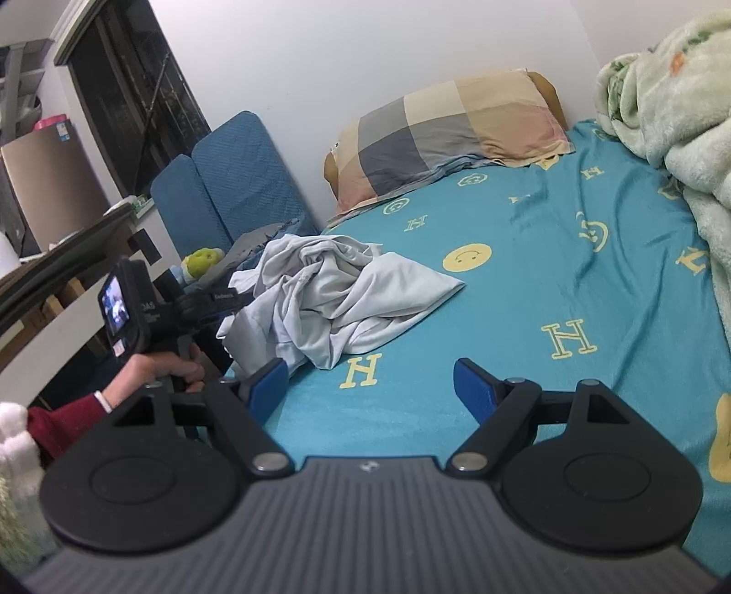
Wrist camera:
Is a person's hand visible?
Yes, a hand is visible at the left, holding a black device.
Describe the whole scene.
A bed covered with a teal sheet printed with yellow letters and smiley faces fills most of the view, with a crumpled pale cloth on it and a checked pillow at the far end. A fluffy pale blanket lies at the right, and blue cushioned seating and a cluttered shelf or table are at the left. Black gripper parts are in the foreground, and a hand on the left holds another black device.
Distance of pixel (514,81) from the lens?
0.834m or so.
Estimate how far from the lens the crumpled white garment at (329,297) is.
It's about 0.363m away.
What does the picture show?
A gripper's view of a bed with a patterned teal sheet, a crumpled pale cloth and a checked pillow, with a hand holding a black device at the left.
